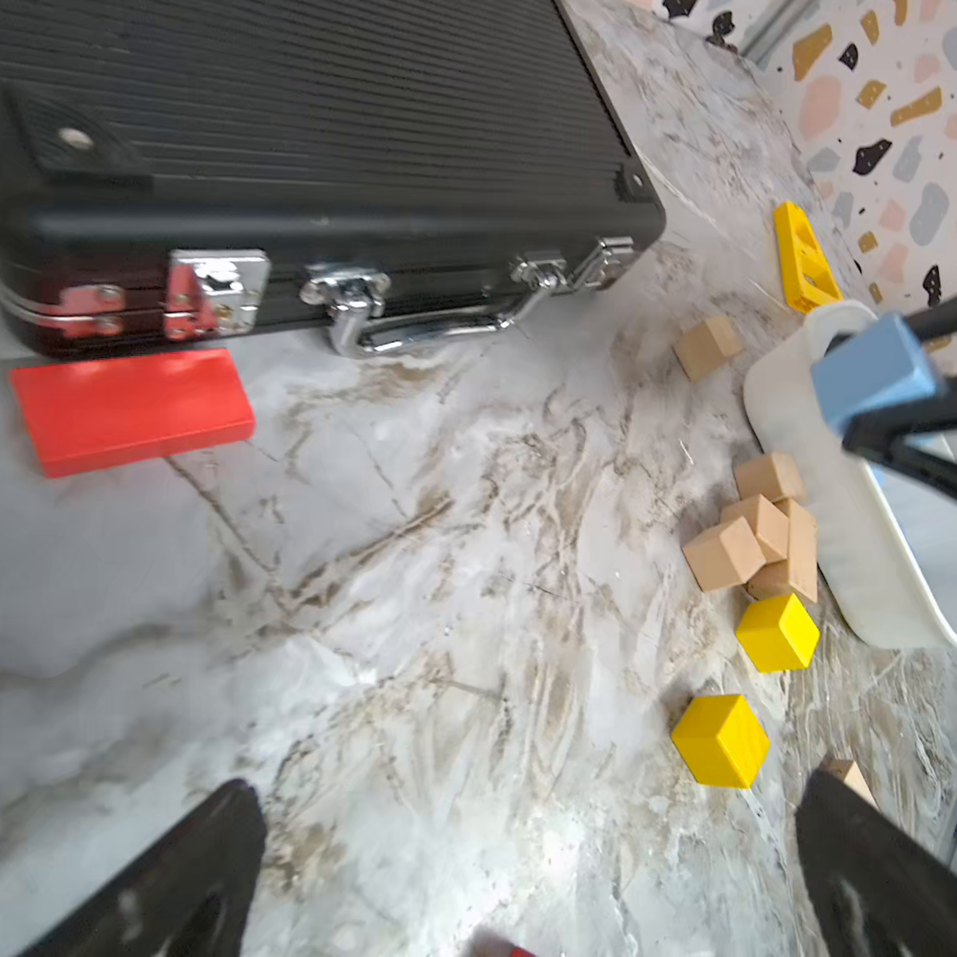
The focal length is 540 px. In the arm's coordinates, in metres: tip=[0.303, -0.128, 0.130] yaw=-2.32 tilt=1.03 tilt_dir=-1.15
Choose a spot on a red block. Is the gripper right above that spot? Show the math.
Red block: at (110, 413)
Where the gripper would land: (344, 785)
Gap right in the image ~ -0.092 m
Gap up in the image ~ 0.100 m
Image right, in the arm's axes = (cos(yaw), sin(yaw)) = (cos(-2.32), sin(-2.32)) = (-0.681, -0.732)
Image up, in the arm's axes = (-sin(yaw), cos(yaw)) = (0.732, -0.681)
Move = gap right * image right + gap up * image up = -0.092 * (-0.681, -0.732) + 0.100 * (0.732, -0.681) = (0.136, -0.001) m
Goal = tip + move = (0.303, -0.128) + (0.136, -0.001) = (0.439, -0.129) m
Length of the move = sqrt(0.136**2 + (-0.001)**2) = 0.136 m
Lined up (within 0.02 m)? 0.136 >= 0.02, so no
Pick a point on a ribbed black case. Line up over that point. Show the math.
Ribbed black case: at (403, 137)
Where the gripper would land: (344, 785)
Gap right in the image ~ -0.028 m (measured in the arm's xy plane; from this camera angle, the point appears right of the landing spot)
Gap up in the image ~ 0.215 m
Image right, in the arm's axes = (cos(yaw), sin(yaw)) = (cos(-2.32), sin(-2.32)) = (-0.681, -0.732)
Image up, in the arm's axes = (-sin(yaw), cos(yaw)) = (0.732, -0.681)
Move = gap right * image right + gap up * image up = -0.028 * (-0.681, -0.732) + 0.215 * (0.732, -0.681) = (0.176, -0.126) m
Goal = tip + move = (0.303, -0.128) + (0.176, -0.126) = (0.479, -0.254) m
Length of the move = sqrt(0.176**2 + (-0.126)**2) = 0.216 m
Already lined up (within 0.02 m)? 0.216 >= 0.02, so no
